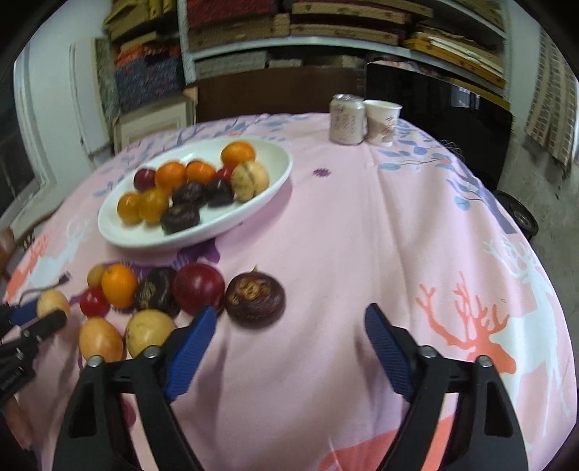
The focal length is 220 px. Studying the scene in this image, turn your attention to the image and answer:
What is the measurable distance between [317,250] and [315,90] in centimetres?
104.3

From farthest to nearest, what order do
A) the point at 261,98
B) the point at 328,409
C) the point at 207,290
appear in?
the point at 261,98 → the point at 207,290 → the point at 328,409

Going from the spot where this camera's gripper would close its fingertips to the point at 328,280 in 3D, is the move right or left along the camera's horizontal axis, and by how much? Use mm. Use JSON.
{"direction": "right", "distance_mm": 28}

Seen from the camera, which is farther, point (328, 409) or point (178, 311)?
point (178, 311)

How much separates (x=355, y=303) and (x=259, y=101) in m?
1.12

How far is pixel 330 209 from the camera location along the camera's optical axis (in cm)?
23.3

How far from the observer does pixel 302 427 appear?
0.10m

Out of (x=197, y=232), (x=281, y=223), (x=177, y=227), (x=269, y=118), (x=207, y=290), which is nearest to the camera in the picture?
(x=207, y=290)

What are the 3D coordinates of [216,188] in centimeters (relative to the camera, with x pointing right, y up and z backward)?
(-7.7, 6.1, -21.6)

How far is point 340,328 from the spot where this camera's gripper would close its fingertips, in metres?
0.04

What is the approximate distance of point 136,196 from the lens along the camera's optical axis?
0.686 feet

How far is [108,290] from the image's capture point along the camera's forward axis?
0.441ft

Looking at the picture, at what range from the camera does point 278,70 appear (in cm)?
83.5

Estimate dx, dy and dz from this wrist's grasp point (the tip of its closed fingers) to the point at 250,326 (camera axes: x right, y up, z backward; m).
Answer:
(-0.029, -0.018, -0.016)

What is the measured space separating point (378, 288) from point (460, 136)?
1.38 metres

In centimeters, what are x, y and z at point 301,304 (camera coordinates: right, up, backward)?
(0.8, -4.1, -15.7)

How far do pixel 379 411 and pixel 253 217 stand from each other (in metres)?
0.20

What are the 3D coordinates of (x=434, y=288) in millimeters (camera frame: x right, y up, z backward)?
(108, -31, -141)

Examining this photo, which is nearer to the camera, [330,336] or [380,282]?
[330,336]

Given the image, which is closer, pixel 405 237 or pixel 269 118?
pixel 405 237

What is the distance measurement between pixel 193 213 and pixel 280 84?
103.5cm

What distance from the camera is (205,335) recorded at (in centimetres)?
9.5

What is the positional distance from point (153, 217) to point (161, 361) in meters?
0.19

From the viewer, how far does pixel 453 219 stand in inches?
7.78

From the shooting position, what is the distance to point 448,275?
0.15 m

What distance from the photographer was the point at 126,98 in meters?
0.93

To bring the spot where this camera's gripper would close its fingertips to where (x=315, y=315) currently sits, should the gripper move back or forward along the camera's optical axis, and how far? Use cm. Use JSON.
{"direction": "forward", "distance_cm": 2.1}
